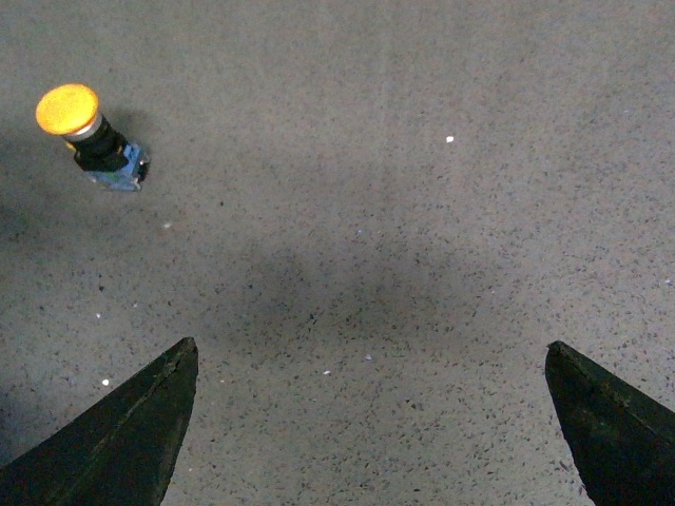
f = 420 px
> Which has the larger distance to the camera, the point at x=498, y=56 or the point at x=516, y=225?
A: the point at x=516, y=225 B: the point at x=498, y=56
B
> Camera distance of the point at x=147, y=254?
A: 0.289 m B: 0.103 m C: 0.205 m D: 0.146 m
A
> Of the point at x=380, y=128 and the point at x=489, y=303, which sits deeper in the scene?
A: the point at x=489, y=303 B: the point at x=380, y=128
B
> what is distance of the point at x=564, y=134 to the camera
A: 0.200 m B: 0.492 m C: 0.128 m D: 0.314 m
D
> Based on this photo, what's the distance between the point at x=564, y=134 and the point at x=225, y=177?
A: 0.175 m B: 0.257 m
B
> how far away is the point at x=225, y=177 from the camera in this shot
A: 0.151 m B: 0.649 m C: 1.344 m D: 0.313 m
D
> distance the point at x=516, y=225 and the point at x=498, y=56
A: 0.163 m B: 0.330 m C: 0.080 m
A
